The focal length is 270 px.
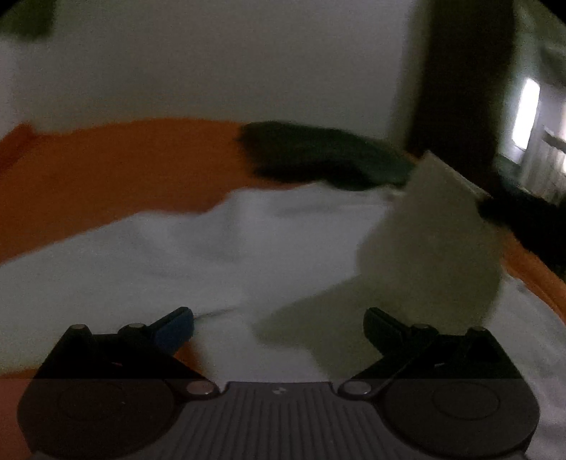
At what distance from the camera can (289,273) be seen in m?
0.301

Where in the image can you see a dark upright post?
(461, 77)

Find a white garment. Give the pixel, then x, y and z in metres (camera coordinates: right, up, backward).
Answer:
(217, 245), at (-0.079, -0.018, -0.317)

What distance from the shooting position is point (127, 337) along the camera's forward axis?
82 mm

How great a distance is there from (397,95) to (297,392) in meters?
1.574

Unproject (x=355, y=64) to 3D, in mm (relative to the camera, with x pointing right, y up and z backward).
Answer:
(352, 811, -1087)

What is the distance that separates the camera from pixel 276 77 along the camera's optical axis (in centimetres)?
99.0

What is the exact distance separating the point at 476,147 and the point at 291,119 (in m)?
0.945

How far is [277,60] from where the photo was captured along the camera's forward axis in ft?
3.126

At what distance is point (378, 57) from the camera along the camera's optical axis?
1.106m

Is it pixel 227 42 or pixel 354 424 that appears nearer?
pixel 354 424

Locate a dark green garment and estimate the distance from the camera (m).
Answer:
(324, 155), 0.547 m

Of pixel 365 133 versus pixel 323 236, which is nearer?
pixel 323 236

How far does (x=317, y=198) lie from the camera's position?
1.506 feet

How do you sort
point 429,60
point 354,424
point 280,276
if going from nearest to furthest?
point 354,424 < point 280,276 < point 429,60

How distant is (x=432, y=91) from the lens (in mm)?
1190

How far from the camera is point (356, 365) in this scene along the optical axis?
21.6 centimetres

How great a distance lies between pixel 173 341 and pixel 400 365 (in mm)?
97

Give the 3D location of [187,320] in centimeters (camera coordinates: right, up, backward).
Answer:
(-5.0, -4.6, -12.7)

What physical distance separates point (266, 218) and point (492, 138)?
4.319 feet

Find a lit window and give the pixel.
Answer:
(526, 116)
